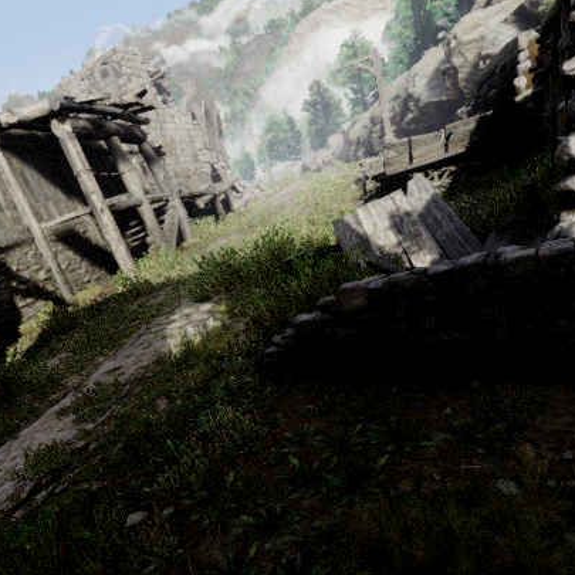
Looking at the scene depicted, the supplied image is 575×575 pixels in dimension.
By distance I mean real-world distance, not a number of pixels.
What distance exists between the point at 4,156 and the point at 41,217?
1.73 m

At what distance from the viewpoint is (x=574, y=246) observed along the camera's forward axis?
10.6 feet

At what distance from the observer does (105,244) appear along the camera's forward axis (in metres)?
15.2

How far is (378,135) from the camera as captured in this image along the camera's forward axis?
32113mm

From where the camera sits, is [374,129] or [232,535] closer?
[232,535]

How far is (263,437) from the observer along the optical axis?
360cm

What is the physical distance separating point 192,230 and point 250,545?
48.0ft

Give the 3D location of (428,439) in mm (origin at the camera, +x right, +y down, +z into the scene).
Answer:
(920, 1020, 3009)

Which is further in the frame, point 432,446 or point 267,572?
point 432,446

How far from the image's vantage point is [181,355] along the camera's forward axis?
533cm

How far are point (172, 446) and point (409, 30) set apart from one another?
5416 cm

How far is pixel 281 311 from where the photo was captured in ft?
19.2

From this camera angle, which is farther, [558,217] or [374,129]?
[374,129]

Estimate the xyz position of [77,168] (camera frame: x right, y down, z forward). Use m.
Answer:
(-5.43, -3.00, 11.68)

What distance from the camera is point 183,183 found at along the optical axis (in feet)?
59.1

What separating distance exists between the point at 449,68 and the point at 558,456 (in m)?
24.3

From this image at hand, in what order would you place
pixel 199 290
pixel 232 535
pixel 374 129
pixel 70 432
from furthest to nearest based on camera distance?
pixel 374 129, pixel 199 290, pixel 70 432, pixel 232 535

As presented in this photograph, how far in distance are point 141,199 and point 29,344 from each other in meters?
6.37

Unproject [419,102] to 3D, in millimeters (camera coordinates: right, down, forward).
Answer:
(6678, -9369, 26148)

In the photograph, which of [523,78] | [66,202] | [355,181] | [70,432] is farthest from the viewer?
[355,181]

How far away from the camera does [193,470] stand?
3.33m

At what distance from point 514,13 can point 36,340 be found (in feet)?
74.0

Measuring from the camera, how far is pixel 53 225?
12361 millimetres
